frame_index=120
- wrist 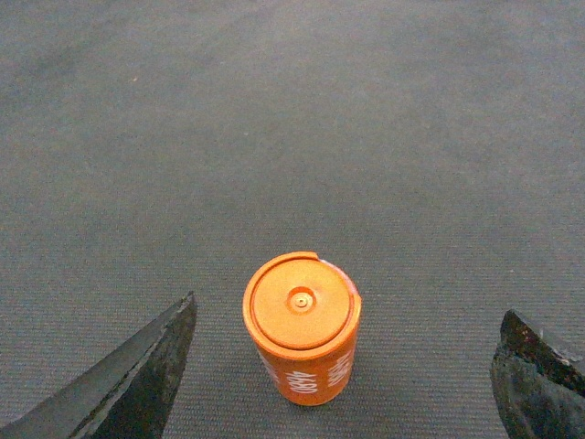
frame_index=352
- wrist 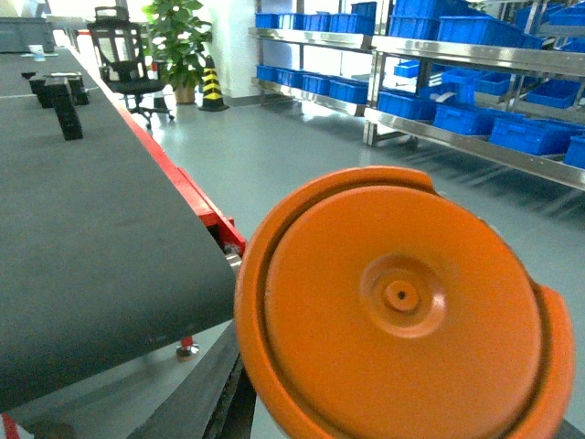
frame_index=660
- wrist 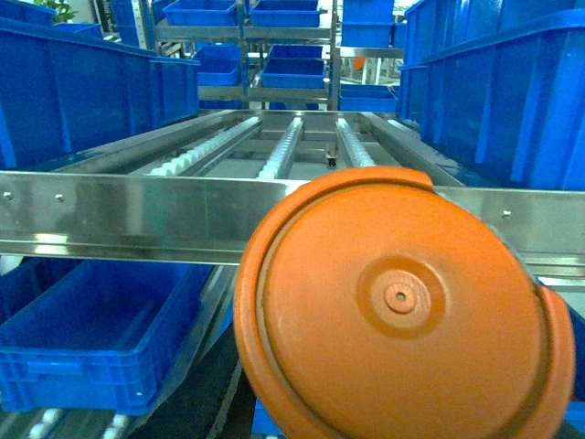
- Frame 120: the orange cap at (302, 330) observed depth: 0.14 meters.
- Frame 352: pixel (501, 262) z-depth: 0.07 meters.
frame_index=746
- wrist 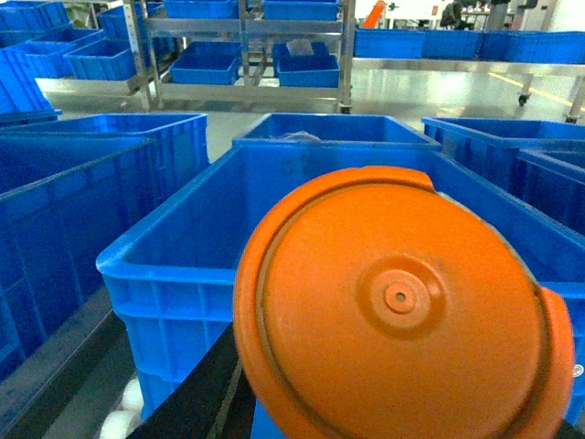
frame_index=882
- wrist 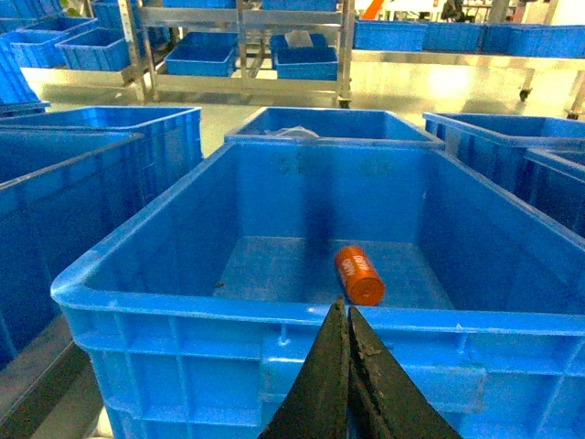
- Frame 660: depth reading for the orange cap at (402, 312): 0.06 meters.
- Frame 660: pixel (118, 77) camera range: 0.65 meters.
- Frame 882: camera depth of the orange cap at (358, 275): 0.44 meters.
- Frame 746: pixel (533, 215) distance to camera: 0.31 meters.
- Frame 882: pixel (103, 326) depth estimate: 0.18 meters.
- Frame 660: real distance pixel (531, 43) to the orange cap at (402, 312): 0.42 meters.
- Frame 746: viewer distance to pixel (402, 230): 0.06 meters.
